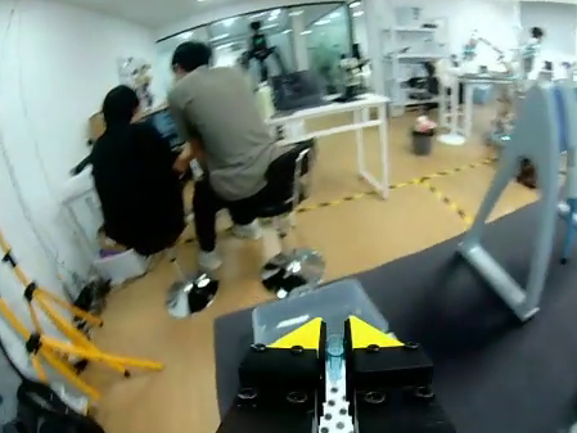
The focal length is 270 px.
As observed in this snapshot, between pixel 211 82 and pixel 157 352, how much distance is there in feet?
4.451

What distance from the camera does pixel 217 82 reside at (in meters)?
1.051

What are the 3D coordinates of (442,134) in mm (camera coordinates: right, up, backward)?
(1853, 1029, -2850)

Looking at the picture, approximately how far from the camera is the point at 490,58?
320.1cm

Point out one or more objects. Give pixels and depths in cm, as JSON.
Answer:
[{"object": "tip box", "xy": [333, 298], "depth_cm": 32.2}]

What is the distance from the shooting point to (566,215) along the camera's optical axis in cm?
32.9

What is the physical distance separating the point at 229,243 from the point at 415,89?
246.1 cm

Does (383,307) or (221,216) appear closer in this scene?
(383,307)

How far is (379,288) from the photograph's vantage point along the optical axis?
35.2 centimetres

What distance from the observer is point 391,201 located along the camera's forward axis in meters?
1.886

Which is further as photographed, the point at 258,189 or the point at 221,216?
the point at 221,216

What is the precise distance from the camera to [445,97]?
2910 millimetres

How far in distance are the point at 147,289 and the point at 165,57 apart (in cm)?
481.0

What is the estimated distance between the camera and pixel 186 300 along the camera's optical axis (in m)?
1.473

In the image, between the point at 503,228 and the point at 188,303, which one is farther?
the point at 188,303

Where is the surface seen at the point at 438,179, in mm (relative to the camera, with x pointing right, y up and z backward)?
(1226, 313, -1990)

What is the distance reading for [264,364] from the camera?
0.077 metres

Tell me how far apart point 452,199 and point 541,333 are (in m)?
1.779
